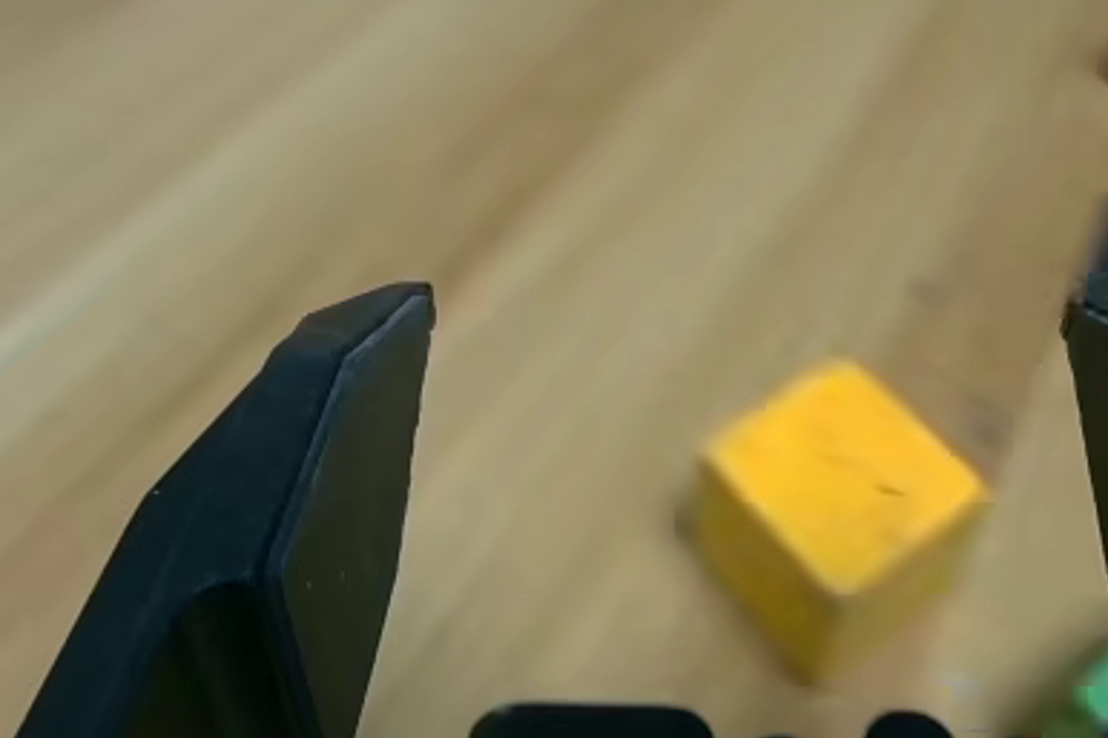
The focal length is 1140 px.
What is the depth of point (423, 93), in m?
0.345
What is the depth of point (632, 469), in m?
0.253
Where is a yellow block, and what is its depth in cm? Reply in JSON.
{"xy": [833, 512], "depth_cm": 20.2}
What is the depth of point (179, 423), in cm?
25.9
